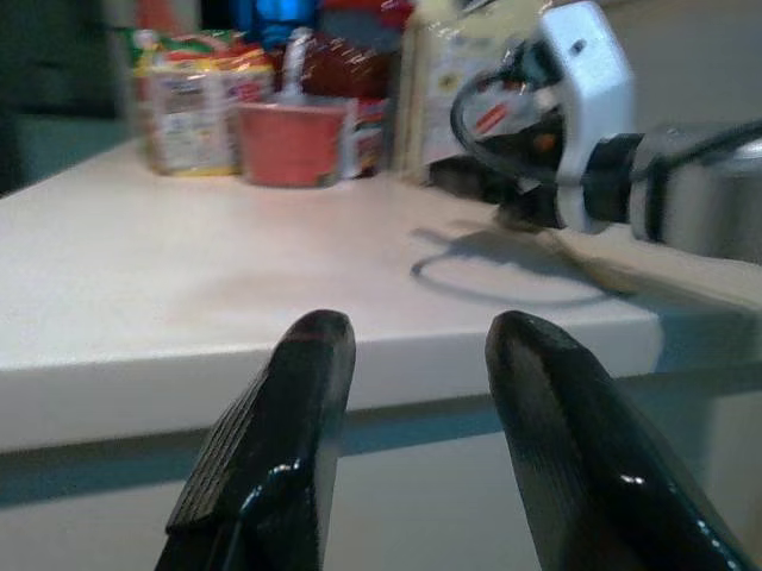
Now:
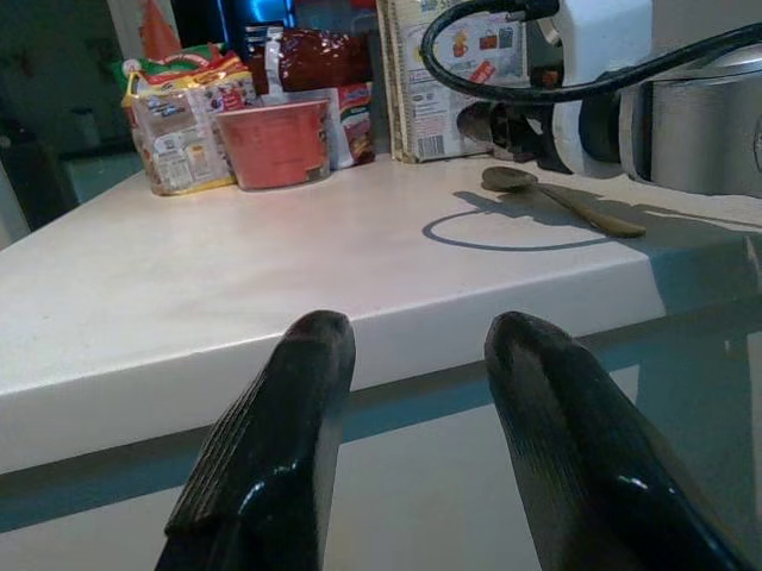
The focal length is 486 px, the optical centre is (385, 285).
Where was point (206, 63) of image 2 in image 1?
[225, 49]
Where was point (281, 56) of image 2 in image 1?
[304, 58]
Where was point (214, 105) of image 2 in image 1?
[231, 93]
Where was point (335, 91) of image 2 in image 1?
[353, 102]
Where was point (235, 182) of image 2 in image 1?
[238, 173]
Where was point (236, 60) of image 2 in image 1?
[259, 52]
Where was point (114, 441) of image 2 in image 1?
[159, 426]
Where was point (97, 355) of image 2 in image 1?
[152, 335]
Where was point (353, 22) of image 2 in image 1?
[378, 38]
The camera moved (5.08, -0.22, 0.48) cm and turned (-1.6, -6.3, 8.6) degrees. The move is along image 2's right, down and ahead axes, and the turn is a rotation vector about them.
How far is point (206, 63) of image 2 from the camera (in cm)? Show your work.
Same point in image 1: (225, 49)
Lens distortion: small
With the camera's turn undone = (225, 49) rotated by (1.6, 6.3, -8.6) degrees = (247, 63)
Shift in x = 247 - 206 = 41 px
Pixels from centre = 247 - 385 = -138 px
Depth = (focal length × move right - pixels from centre × move ahead) / shift = (486 × 5.08 - (-138) × 0.48) / 41 = (2468.88 - (-66.24)) / 41 = 2535.12 / 41 = 61.8 cm
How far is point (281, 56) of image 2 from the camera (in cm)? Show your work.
Same point in image 1: (304, 58)
Lens distortion: small
With the camera's turn undone = (304, 58) rotated by (1.6, 6.3, -8.6) degrees = (323, 56)
Shift in x = 323 - 281 = 42 px
Pixels from centre = 323 - 385 = -62 px
Depth = (focal length × move right - pixels from centre × move ahead) / shift = (486 × 5.08 - (-62) × 0.48) / 42 = (2468.88 - (-29.76)) / 42 = 2498.64 / 42 = 59.5 cm
